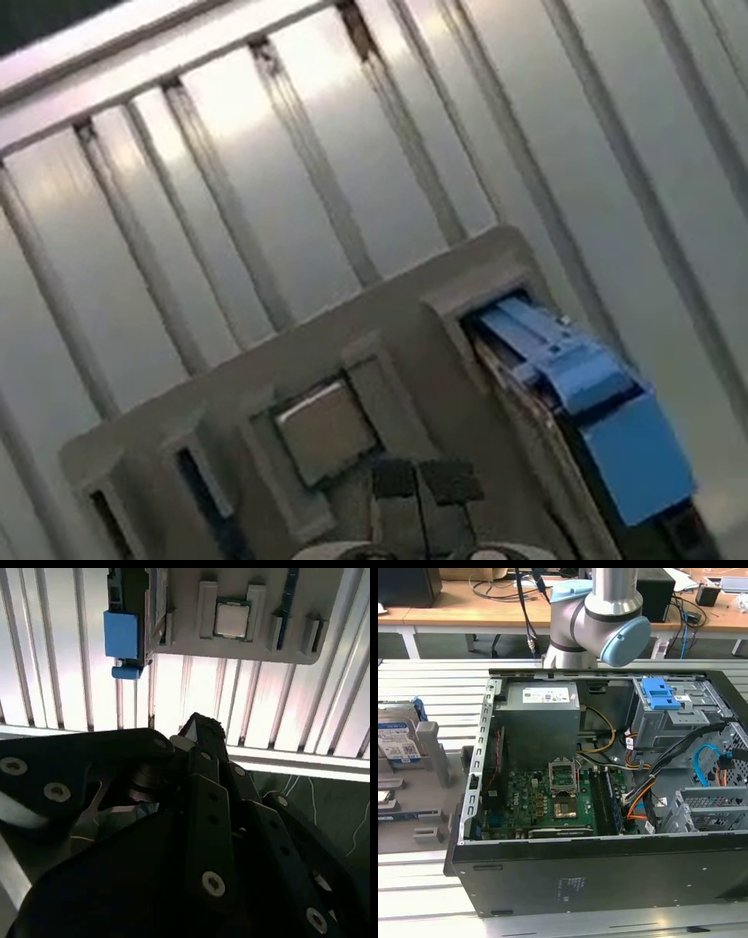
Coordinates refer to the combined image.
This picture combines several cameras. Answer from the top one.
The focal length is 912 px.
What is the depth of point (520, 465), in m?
0.366
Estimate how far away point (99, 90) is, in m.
0.375
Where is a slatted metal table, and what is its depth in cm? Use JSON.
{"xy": [728, 50], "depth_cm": 38.9}
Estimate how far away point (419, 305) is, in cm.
36.8
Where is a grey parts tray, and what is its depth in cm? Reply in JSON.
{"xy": [388, 348], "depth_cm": 36.7}
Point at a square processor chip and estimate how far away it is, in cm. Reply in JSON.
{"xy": [314, 435], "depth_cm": 35.6}
